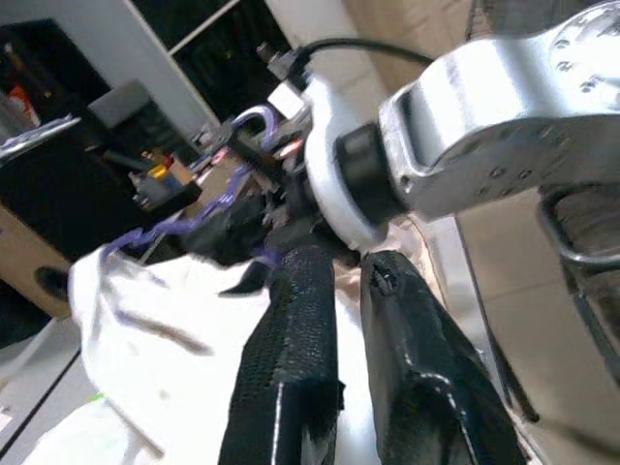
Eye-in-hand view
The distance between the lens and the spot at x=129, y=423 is 26 cm.
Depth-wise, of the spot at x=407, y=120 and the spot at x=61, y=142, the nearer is the spot at x=407, y=120.
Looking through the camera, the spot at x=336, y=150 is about 18 cm away.
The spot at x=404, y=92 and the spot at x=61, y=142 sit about 95 cm from each other.
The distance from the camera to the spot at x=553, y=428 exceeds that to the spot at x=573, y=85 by 69 cm.
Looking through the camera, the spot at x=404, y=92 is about 18 cm away.
